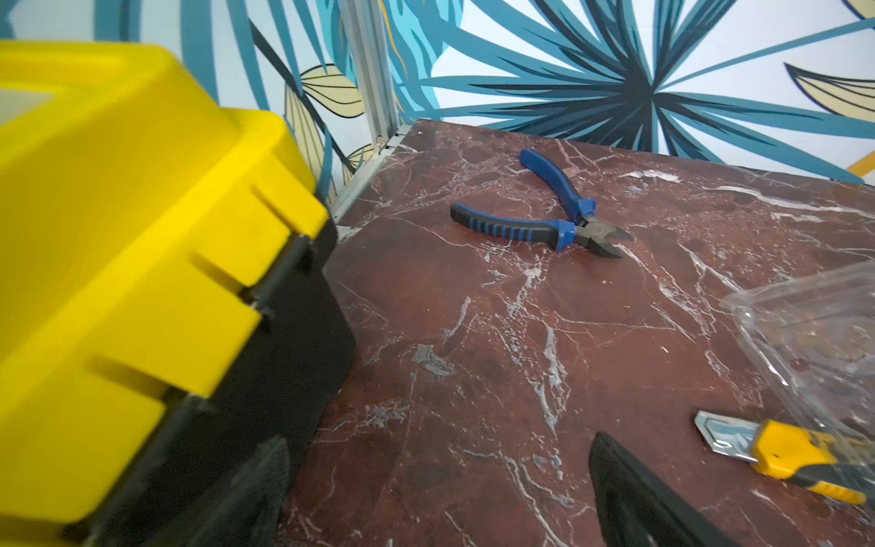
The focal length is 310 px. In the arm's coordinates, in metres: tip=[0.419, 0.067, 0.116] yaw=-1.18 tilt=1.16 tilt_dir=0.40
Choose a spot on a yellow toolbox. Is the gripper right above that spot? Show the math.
Yellow toolbox: pixel (119, 236)
Spot straight below the gripper: (440, 490)
Gap right in the picture ≈ -0.073 m
Gap up in the picture ≈ 0.030 m
Picture right, in the arm's axes = (cos(yaw), sin(yaw)) = (cos(-1.18), sin(-1.18)) = (0.381, -0.925)
Picture up, in the arm's axes = (-sin(yaw), cos(yaw)) = (0.925, 0.381)
Move = gap right × picture right + gap up × picture up = -0.073 × (0.381, -0.925) + 0.030 × (0.925, 0.381) = (0.000, 0.079) m
New position = tip + move = (0.419, 0.067) + (0.000, 0.079) = (0.419, 0.146) m
Length of the move = √(0.000² + 0.079²) = 0.079 m
Lined up (within 0.02 m)? 0.079 ≥ 0.02, so no
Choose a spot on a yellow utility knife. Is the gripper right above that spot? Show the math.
Yellow utility knife: pixel (780, 455)
Spot straight below the gripper: (440, 490)
Gap right in the picture ≈ 0.181 m
Gap up in the picture ≈ 0.011 m
Picture right, in the arm's axes = (cos(yaw), sin(yaw)) = (cos(-1.18), sin(-1.18)) = (0.381, -0.925)
Picture up, in the arm's axes = (-sin(yaw), cos(yaw)) = (0.925, 0.381)
Move = gap right × picture right + gap up × picture up = 0.181 × (0.381, -0.925) + 0.011 × (0.925, 0.381) = (0.079, -0.163) m
New position = tip + move = (0.419, 0.067) + (0.079, -0.163) = (0.498, -0.096) m
Length of the move = √(0.079² + (-0.163)²) = 0.181 m
Lined up (within 0.02 m)? 0.181 ≥ 0.02, so no
